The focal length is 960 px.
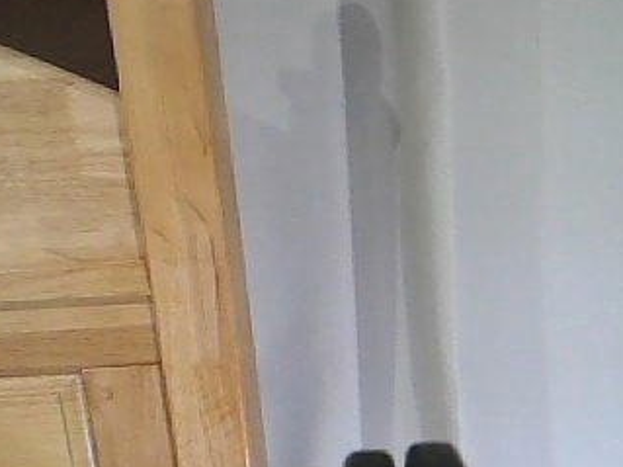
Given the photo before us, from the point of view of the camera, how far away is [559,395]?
85.1 centimetres

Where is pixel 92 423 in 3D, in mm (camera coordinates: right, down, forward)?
(-175, 154, 799)

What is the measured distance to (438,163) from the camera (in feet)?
2.521

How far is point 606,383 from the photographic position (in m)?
0.842

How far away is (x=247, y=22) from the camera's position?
838 millimetres

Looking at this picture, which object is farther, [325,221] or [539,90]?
[325,221]

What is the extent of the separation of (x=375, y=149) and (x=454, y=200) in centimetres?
9.6

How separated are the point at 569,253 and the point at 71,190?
0.414 m

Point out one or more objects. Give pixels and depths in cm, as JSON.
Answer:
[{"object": "bed post", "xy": [180, 237], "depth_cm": 73.8}]

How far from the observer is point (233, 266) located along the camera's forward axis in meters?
0.757

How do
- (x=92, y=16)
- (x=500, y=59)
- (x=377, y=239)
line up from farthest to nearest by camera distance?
(x=377, y=239) > (x=500, y=59) > (x=92, y=16)

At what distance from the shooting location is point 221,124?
75.0 centimetres

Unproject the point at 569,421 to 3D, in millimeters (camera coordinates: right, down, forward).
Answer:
(232, 169, 854)

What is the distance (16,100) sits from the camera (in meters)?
0.739

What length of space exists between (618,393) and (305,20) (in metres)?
0.425

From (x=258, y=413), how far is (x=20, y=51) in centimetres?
33.5

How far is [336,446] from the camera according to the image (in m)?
0.906

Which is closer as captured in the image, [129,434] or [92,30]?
[92,30]
